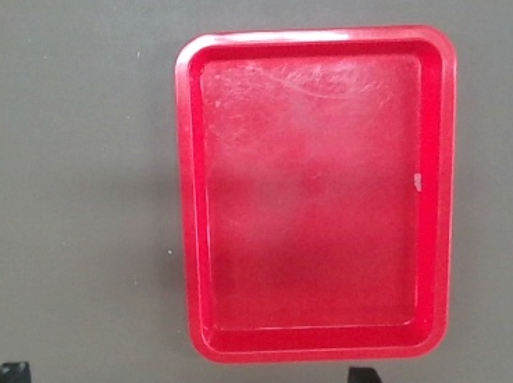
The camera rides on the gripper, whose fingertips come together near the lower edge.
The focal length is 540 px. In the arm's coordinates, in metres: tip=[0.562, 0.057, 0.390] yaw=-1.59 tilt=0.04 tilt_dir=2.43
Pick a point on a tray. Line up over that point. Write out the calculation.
Tray: pixel (317, 132)
Going straight down, the gripper lands at: (225, 185)
Offset right in the picture: about 0.093 m
Offset up in the picture: about 0.054 m
Picture right, in the arm's axes = (cos(yaw), sin(yaw)) = (cos(-1.59), sin(-1.59)) = (-0.019, -1.000)
Picture up, in the arm's axes = (-sin(yaw), cos(yaw)) = (1.000, -0.019)
Move = offset right * picture right + offset up * picture up = 0.093 * (-0.019, -1.000) + 0.054 * (1.000, -0.019) = (0.052, -0.094) m
Goal = tip + move = (0.562, 0.057) + (0.052, -0.094) = (0.614, -0.037) m
Length of the move = sqrt(0.052^2 + (-0.094)^2) = 0.107 m
Lined up before the move (within 0.02 m)? 0.107 >= 0.02, so no
